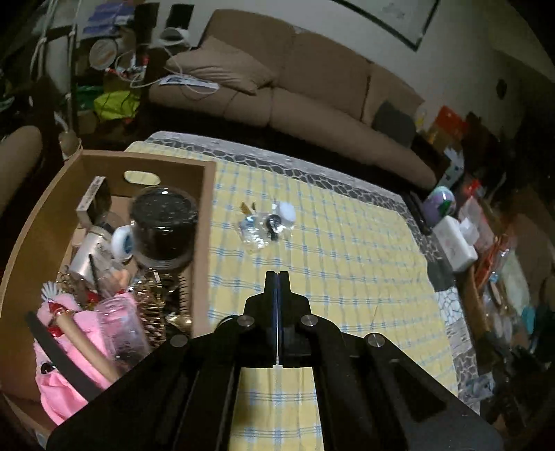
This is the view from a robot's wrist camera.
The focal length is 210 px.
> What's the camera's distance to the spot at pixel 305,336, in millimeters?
The camera is 75 mm from the spot at pixel 305,336.
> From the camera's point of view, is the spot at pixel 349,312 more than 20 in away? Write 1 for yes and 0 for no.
0
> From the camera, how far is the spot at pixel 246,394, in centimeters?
I'd estimate 17.9 cm.
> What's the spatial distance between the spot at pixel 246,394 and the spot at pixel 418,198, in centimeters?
Close to 78.0 cm.
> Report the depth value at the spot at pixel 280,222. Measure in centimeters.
That's 34.9 cm.
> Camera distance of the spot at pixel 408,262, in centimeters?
Approximately 43.0 cm.
